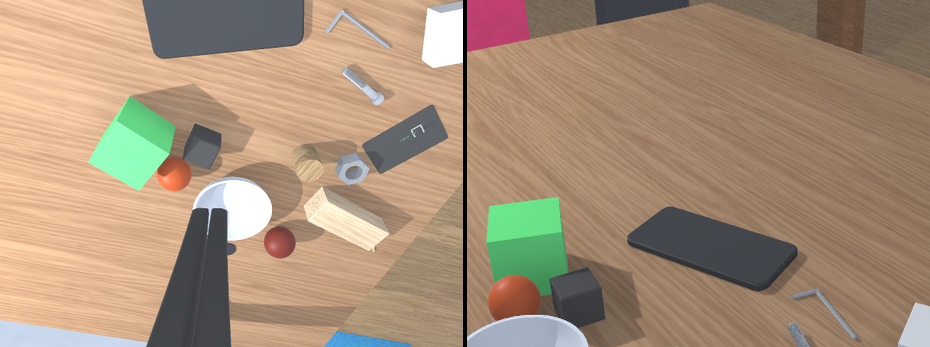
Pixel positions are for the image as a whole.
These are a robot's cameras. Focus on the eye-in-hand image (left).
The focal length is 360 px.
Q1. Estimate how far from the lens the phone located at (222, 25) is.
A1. About 33.9 cm

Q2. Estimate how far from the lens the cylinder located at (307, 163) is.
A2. About 39.9 cm

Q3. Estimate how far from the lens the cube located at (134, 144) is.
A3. About 35.3 cm

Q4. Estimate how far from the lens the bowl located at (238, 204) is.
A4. About 47.1 cm

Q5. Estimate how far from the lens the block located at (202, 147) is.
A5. About 38.7 cm

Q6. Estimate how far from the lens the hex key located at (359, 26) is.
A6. About 34.7 cm

